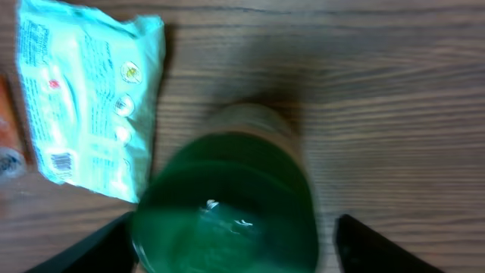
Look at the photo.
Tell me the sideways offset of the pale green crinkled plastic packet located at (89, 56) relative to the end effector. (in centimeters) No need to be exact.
left 8cm
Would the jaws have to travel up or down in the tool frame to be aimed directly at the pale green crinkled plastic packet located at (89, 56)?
up
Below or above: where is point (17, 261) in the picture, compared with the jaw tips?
below
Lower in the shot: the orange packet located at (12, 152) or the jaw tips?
the jaw tips
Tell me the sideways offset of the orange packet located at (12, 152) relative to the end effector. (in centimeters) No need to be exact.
left 16cm
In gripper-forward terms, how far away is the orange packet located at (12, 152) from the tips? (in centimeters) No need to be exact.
8cm
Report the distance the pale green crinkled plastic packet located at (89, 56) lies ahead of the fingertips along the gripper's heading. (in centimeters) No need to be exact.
6cm
